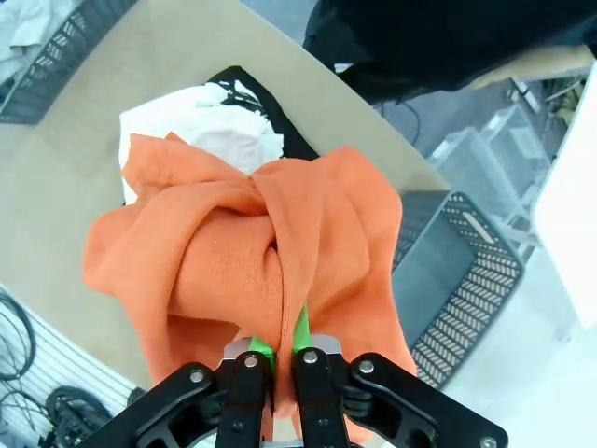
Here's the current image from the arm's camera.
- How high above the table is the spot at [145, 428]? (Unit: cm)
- 41.8 centimeters
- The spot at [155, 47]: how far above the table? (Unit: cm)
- 0.0 centimeters
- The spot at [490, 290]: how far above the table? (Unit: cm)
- 8.6 centimeters
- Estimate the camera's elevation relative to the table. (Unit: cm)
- 48.9 centimeters
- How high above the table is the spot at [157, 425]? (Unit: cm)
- 41.6 centimeters
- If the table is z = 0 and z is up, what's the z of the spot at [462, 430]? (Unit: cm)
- 44.0 centimeters
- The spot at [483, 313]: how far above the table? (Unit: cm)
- 10.1 centimeters
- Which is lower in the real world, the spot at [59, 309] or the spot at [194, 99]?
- the spot at [59, 309]
